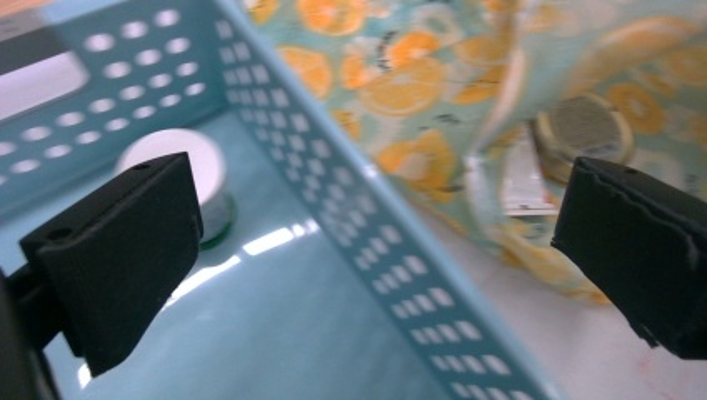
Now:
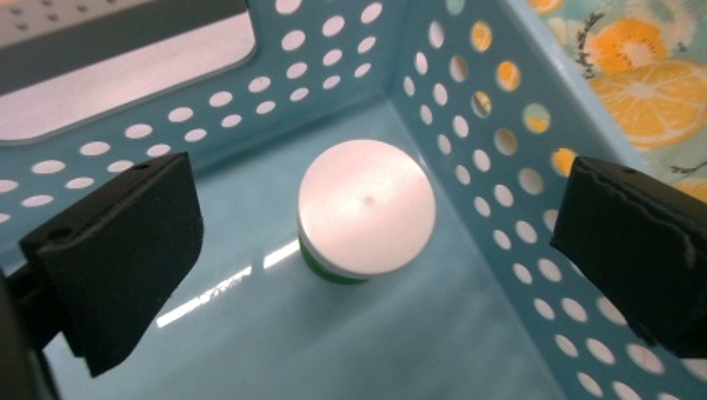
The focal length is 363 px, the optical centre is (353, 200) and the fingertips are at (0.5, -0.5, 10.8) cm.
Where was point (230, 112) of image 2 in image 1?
[85, 130]
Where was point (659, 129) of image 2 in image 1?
[410, 102]
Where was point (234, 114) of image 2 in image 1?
[89, 131]
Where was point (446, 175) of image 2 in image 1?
[277, 160]
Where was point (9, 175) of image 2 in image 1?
out of view
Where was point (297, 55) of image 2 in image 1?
[125, 81]
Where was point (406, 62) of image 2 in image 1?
[224, 79]
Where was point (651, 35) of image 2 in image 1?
[430, 42]
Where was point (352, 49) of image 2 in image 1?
[174, 73]
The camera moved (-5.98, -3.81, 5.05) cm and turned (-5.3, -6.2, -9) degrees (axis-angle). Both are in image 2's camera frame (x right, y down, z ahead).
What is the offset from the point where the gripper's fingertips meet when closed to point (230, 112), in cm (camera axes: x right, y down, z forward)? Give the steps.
In image 1: (85, 130)
Lens distortion: small
Without the rotation = (85, 130) rotated by (5.3, 6.2, 9) degrees = (151, 64)
Disparity in x = 151 - 230 = -79 px
Pixels from centre = 151 - 353 = -202 px
Depth = (focal length * move right - pixels from centre * move ahead) / disparity = (363 * (-5.98) - (-202) * 5.05) / (-79) = (-2170.74 - (-1020.1)) / (-79) = -1150.64 / (-79) = 14.6 cm
Right of the camera = (x - centre x) * depth / focal length = (230 - 353) * 14.6 / 363 = -4.9 cm
Down from the camera = (y - centre y) * depth / focal length = (112 - 200) * 14.6 / 363 = -3.5 cm
From the fingertips = (right, down, depth) - fingertips = (-4.9, -3.5, 14.6) - (0.5, -0.5, 10.8) = (-5.4, -3.0, 3.8) cm
Would closing now pinch that exact spot? no
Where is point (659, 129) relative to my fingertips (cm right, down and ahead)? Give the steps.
In image 1: (410, 102)
Lens distortion: small
Without the rotation = (410, 102) rotated by (5.3, 6.2, 9) degrees = (472, 76)
Disparity in x = 472 - 659 = -187 px
Pixels from centre = 472 - 353 = 119 px
Depth = (focal length * move right - pixels from centre * move ahead) / disparity = (363 * (-5.98) - 119 * 5.05) / (-187) = (-2170.74 - 600.95) / (-187) = -2771.69 / (-187) = 14.8 cm
Right of the camera = (x - centre x) * depth / focal length = (659 - 353) * 14.8 / 363 = 12.5 cm
Down from the camera = (y - centre y) * depth / focal length = (129 - 200) * 14.8 / 363 = -2.9 cm
From the fingertips = (right, down, depth) - fingertips = (12.5, -2.9, 14.8) - (0.5, -0.5, 10.8) = (12.0, -2.4, 4.0) cm
Would closing now pinch that exact spot? no
